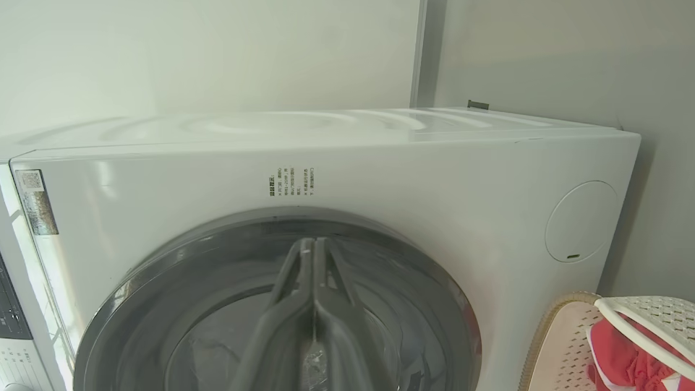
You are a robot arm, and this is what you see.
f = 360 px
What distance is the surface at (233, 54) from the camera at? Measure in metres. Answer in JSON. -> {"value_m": 0.929}
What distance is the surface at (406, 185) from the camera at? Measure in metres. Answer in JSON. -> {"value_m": 0.408}
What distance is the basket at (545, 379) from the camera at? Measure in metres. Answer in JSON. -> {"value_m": 0.471}
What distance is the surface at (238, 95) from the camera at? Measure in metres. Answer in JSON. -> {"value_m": 0.959}
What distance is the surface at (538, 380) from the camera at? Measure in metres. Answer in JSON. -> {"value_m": 0.471}
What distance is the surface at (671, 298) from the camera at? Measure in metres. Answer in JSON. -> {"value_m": 0.419}
